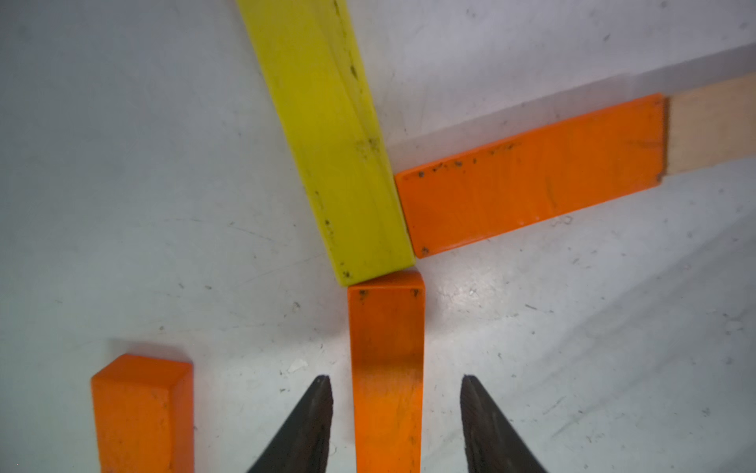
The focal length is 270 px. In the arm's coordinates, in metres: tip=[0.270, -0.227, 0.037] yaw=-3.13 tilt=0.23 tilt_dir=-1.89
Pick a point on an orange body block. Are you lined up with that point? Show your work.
Orange body block: pixel (532, 172)
Spot straight below the gripper: (389, 371)
Offset right in the image ≈ 0.047 m
Offset up in the image ≈ 0.070 m
Image right, in the arm's axes = (cos(yaw), sin(yaw)) = (cos(-3.13), sin(-3.13)) = (-1.000, -0.012)
Image up, in the arm's axes = (-sin(yaw), cos(yaw)) = (0.012, -1.000)
Move = offset right × image right + offset up × image up = 0.047 × (-1.000, -0.012) + 0.070 × (0.012, -1.000) = (-0.046, -0.071) m
New position = tip + move = (0.270, -0.227) + (-0.046, -0.071) = (0.224, -0.298) m
Distance to move = √((-0.046)² + (-0.071)²) = 0.085 m
Lined up (within 0.02 m)? 0.085 ≥ 0.02, so no
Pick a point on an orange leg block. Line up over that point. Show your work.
Orange leg block: pixel (386, 328)
Spot straight below the gripper: (389, 371)
Offset right in the image ≈ -0.001 m
Offset up in the image ≈ 0.018 m
Image right, in the arm's axes = (cos(yaw), sin(yaw)) = (cos(-3.13), sin(-3.13)) = (-1.000, -0.012)
Image up, in the arm's axes = (-sin(yaw), cos(yaw)) = (0.012, -1.000)
Move = offset right × image right + offset up × image up = -0.001 × (-1.000, -0.012) + 0.018 × (0.012, -1.000) = (0.001, -0.018) m
New position = tip + move = (0.270, -0.227) + (0.001, -0.018) = (0.271, -0.245) m
Distance to move = √(0.001² + (-0.018)²) = 0.018 m
Lined up to begin with (within 0.02 m)? 0.018 < 0.02, so yes
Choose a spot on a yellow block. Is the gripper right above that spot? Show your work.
Yellow block: pixel (339, 142)
Spot straight below the gripper: (389, 371)
Offset right in the image ≈ -0.014 m
Offset up in the image ≈ 0.079 m
Image right, in the arm's axes = (cos(yaw), sin(yaw)) = (cos(-3.13), sin(-3.13)) = (-1.000, -0.012)
Image up, in the arm's axes = (-sin(yaw), cos(yaw)) = (0.012, -1.000)
Move = offset right × image right + offset up × image up = -0.014 × (-1.000, -0.012) + 0.079 × (0.012, -1.000) = (0.015, -0.079) m
New position = tip + move = (0.270, -0.227) + (0.015, -0.079) = (0.285, -0.306) m
Distance to move = √(0.015² + (-0.079)²) = 0.080 m
Lined up (within 0.02 m)? 0.080 ≥ 0.02, so no
